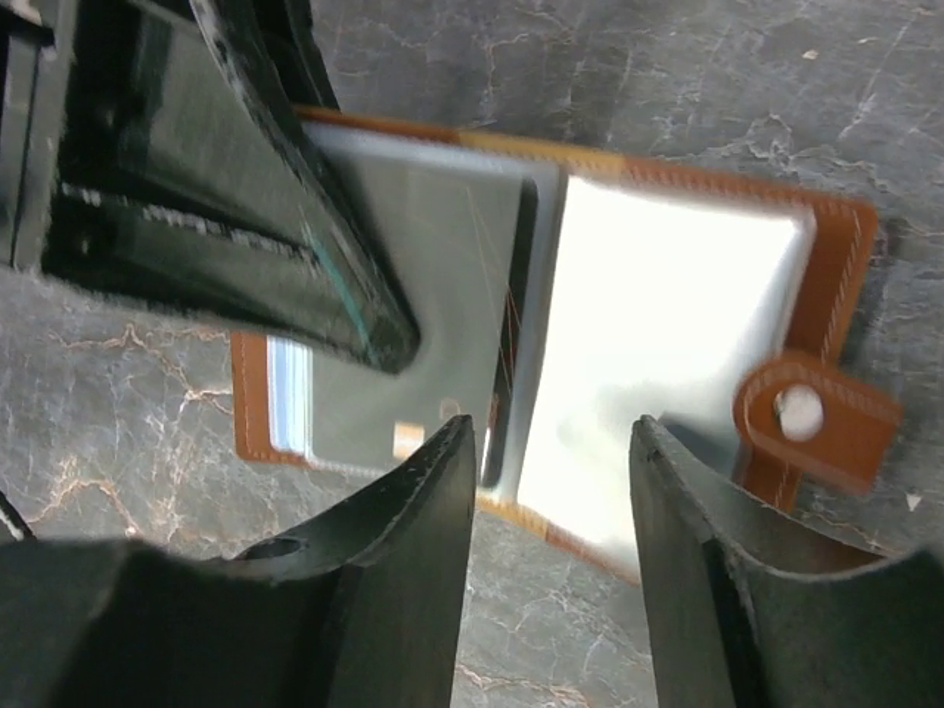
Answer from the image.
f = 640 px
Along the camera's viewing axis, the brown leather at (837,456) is 13.0 cm out.
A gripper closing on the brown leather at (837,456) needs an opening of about 2.1 cm.
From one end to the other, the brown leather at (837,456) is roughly 3.1 cm.
